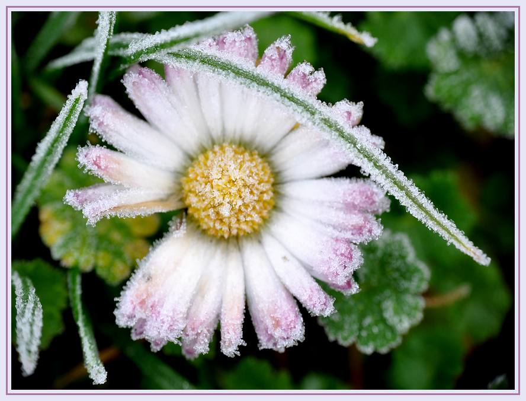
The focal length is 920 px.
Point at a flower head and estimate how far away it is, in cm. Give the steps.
Location: (228, 202)
Endpoints: (173, 67), (285, 347)
Apparent span = √((285 - 173)² + (347 - 67)²) = 302 px
Actual span ≈ 2.2 cm
Distance from the camera = focal length × actual span / apparent span = 920 × 2.2 / 302 = 6.7 cm
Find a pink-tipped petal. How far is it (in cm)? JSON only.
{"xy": [164, 287], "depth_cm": 6.7}
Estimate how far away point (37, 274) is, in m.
0.076
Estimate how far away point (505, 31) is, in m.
0.091
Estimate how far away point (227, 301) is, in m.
0.068
